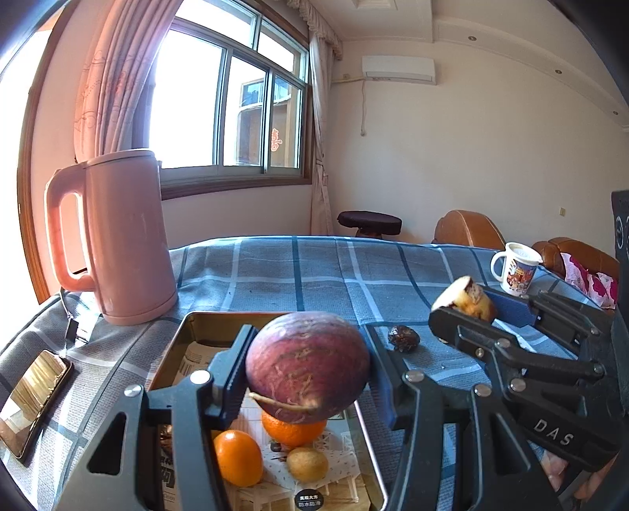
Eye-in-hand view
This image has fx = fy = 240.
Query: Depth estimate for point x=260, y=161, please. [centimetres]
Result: 173.4 centimetres from the camera.
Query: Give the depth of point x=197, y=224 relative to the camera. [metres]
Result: About 1.200 metres from the camera.
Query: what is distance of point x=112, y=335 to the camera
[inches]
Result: Roughly 8.7 inches from the viewpoint.
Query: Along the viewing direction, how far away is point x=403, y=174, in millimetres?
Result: The depth is 2211 millimetres.
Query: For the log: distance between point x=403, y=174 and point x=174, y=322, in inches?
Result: About 98.0 inches apart.
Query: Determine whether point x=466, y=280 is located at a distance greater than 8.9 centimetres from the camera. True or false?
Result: True
